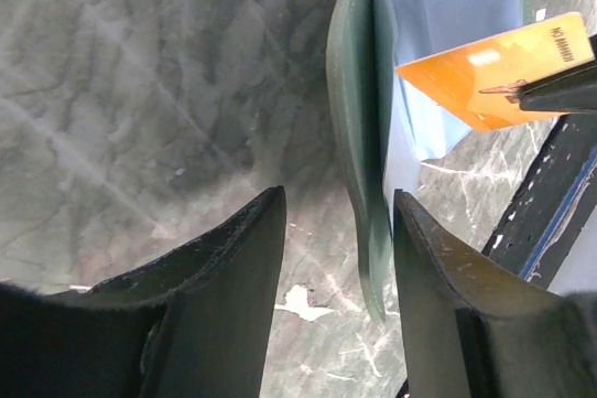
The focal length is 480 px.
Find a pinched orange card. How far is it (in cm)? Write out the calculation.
Position in the image: (470, 77)
Edges: (439, 102), (592, 54)
Size in the image = √((592 − 439)² + (102 − 54)²) = 160 px
Physical size ≈ 5.1 cm
Distance from the camera = focal length × physical size / size in the image = 480 × 5.1 / 160 = 15.3 cm
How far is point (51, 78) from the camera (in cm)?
11.4
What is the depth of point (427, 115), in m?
0.199
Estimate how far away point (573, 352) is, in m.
0.032
